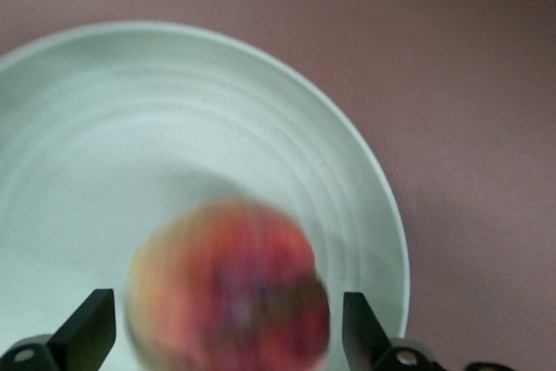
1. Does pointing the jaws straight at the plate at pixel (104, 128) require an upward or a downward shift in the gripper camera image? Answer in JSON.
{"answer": "up"}
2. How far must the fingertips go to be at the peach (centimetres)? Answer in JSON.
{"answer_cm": 2.7}
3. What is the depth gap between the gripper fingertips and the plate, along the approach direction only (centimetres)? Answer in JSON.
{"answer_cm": 2.7}
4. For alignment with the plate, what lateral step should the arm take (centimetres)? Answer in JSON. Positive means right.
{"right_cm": -6.0}
